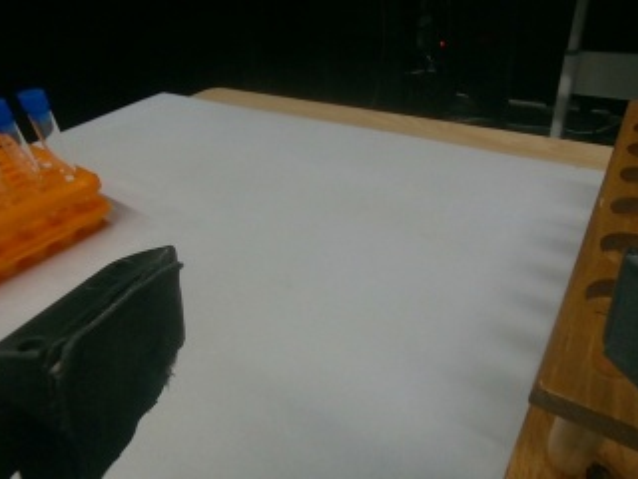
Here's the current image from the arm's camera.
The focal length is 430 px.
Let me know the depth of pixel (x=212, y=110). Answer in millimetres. About 600 mm.
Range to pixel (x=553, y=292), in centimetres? About 25.2 cm.
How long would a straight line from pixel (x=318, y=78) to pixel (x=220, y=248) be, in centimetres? About 147.4 cm.
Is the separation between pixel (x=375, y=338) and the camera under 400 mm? Yes.
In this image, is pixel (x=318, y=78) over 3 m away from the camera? No.
